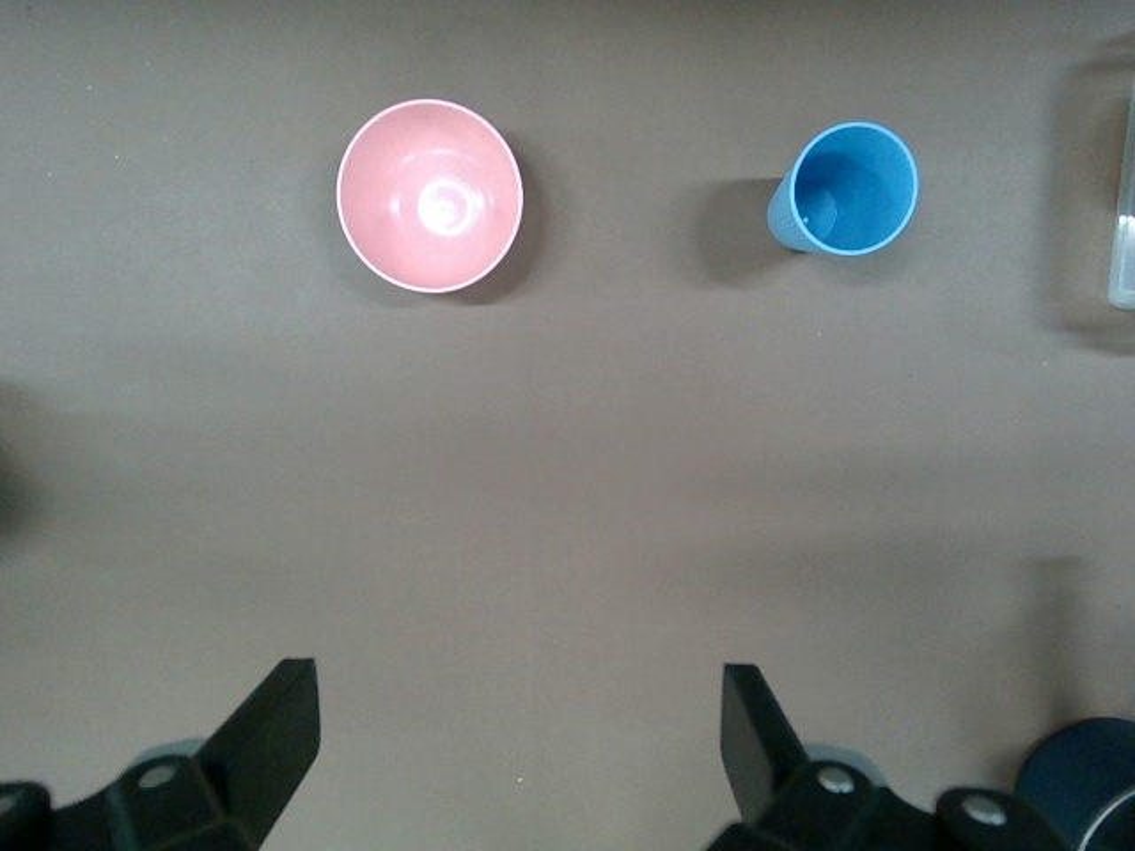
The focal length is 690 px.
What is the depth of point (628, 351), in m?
0.56
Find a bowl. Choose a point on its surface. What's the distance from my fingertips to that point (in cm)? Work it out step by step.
Where the fingertips would meet: at (526, 678), depth ≈ 16.4 cm
Bowl: at (428, 190), depth ≈ 53.7 cm
Ahead = object depth − fingertip depth = 53.7 − 16.4 = 37.3 cm
Right of the fingertips ≈ -10.2 cm
Down from the fingertips ≈ -24.6 cm
Straight-line distance = √(ahead² + right² + down²) = √(37.3² + (-10.2)² + (-24.6)²) = 45.8 cm
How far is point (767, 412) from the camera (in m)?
0.56
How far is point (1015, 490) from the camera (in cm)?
56.9
